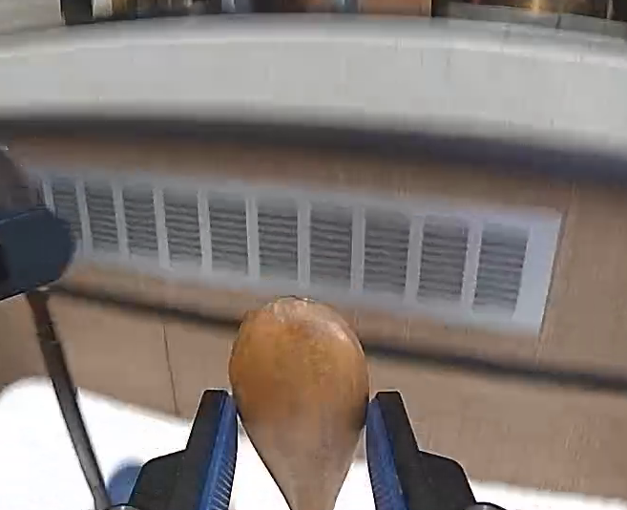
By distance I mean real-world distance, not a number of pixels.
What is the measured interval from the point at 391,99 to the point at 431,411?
23.2 centimetres

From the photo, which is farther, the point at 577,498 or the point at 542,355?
the point at 577,498

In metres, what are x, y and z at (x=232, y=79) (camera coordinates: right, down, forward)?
(-0.048, -0.105, 0.339)

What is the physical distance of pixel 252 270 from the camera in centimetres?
41.8

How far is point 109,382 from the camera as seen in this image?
0.526 metres

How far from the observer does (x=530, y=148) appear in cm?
32.5

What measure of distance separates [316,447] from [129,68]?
0.310 meters

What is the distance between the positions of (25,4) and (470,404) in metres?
0.887

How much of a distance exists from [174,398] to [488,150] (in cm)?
34.1

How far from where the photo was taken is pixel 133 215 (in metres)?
0.433

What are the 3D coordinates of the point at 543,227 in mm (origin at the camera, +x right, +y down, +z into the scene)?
(141, -17, 341)

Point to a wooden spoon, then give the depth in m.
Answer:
[302,392], 0.118 m

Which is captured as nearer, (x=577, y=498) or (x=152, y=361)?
(x=577, y=498)

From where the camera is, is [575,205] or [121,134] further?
[121,134]

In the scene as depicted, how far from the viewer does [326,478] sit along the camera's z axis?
0.396ft

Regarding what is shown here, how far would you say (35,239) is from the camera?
0.455 feet

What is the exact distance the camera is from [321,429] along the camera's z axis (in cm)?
11.9

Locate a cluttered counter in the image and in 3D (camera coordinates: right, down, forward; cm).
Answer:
[304, 67], at (-0.5, -10.6, 32.2)

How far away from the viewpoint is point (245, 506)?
0.415 meters
